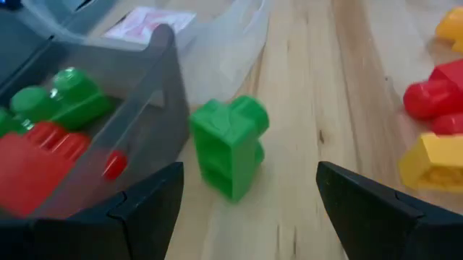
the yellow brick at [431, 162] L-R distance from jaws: Right by 9.7 cm
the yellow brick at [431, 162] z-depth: 12.5 cm
